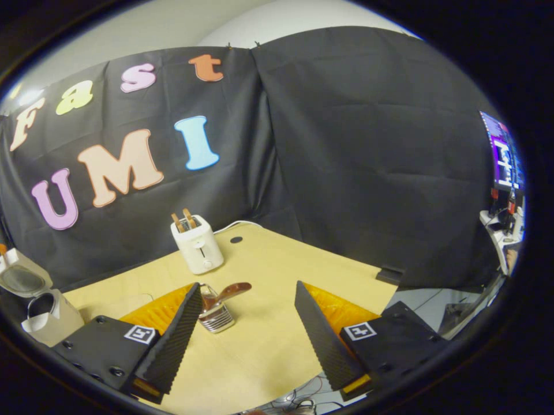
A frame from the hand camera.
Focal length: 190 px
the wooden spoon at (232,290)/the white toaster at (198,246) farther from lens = The white toaster
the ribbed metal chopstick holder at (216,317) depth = 12.2 inches
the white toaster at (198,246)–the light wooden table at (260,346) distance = 14.4 inches
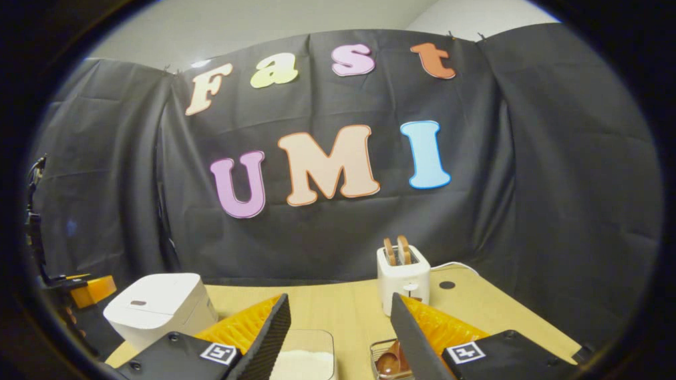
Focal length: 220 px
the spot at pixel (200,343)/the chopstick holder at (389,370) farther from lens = The chopstick holder at (389,370)
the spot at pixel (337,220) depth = 31.5 inches
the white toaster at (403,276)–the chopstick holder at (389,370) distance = 10.2 inches
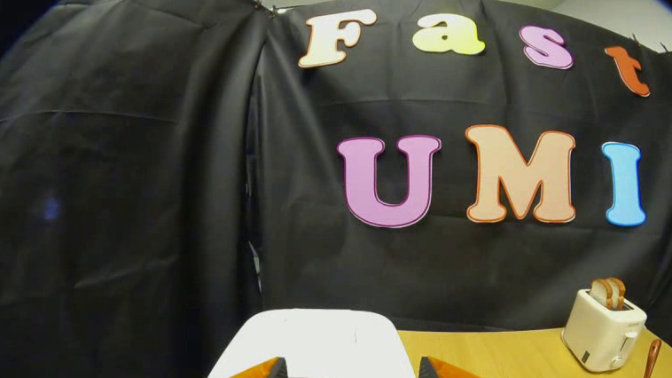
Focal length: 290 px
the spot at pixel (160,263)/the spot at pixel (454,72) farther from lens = The spot at pixel (454,72)
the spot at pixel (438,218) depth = 27.5 inches
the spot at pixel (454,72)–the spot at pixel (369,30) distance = 13.5 inches
